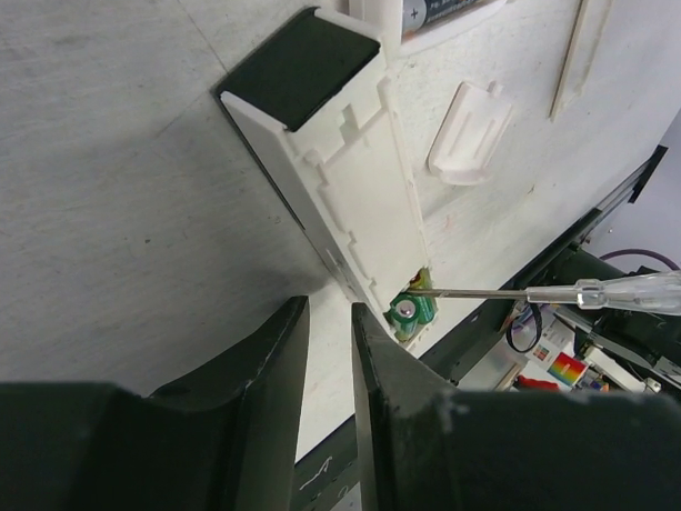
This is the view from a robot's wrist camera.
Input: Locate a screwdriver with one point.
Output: <611, 291>
